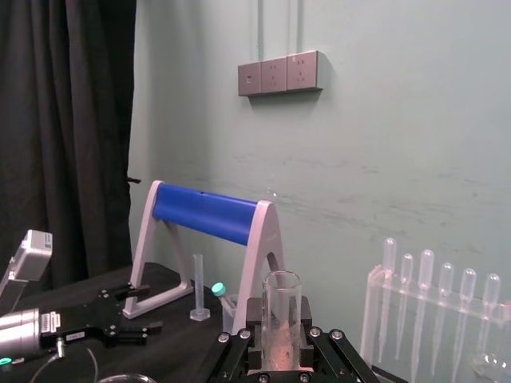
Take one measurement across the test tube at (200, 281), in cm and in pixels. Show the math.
Actual size ≈ 13.8 cm
Edge pixels: (200, 254), (200, 321)
Apparent size = 321 - 254 = 67 px
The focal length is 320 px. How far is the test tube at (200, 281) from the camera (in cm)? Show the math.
Distance from the camera = focal length × actual size / apparent size = 320 × 13.8 / 67 = 65.9 cm
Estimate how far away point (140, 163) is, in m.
1.383
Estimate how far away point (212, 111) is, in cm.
105.1
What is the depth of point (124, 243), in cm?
99.0
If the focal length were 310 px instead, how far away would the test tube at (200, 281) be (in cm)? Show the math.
Distance from the camera = focal length × actual size / apparent size = 310 × 13.8 / 67 = 63.9 cm
